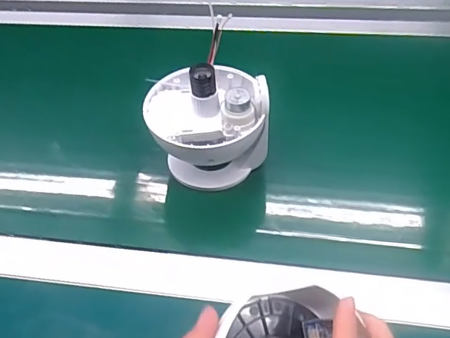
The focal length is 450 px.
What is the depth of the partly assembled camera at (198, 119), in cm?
46.2
